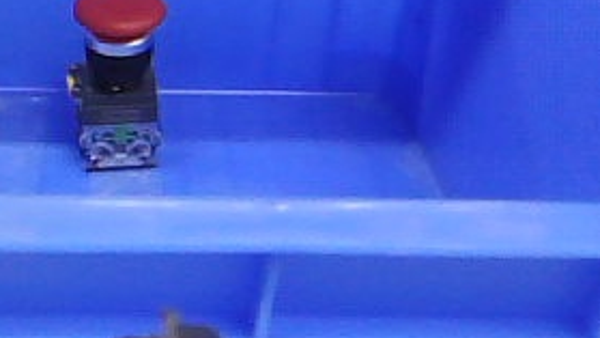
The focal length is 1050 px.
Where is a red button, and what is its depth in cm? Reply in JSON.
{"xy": [119, 11], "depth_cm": 41.3}
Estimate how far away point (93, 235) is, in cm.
16.6
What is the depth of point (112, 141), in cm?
43.8
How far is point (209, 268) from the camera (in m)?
0.176
